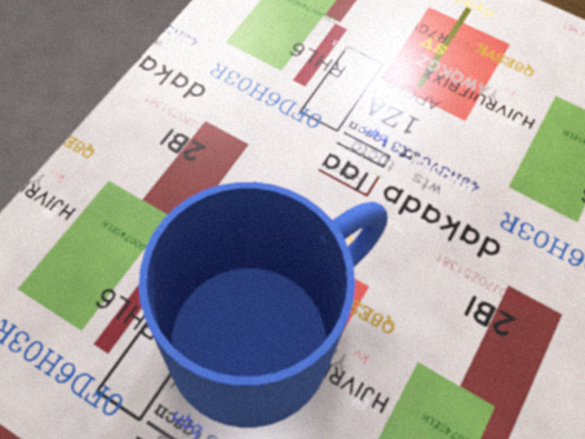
direct distance the mug at (252, 296)–the spot at pixel (39, 367) - 0.111 m
the mug at (252, 296) depth (from camera) - 0.358 m
relative depth the spot at pixel (51, 97) wrt the spot at pixel (39, 367) - 1.119 m
the spot at pixel (406, 109) depth - 0.419 m
measured distance the spot at pixel (0, 10) to the spot at pixel (51, 97) - 0.282 m
which farther the spot at pixel (0, 10) vs the spot at pixel (518, 415) - The spot at pixel (0, 10)
camera-to-spot at pixel (147, 347) distance - 0.347 m
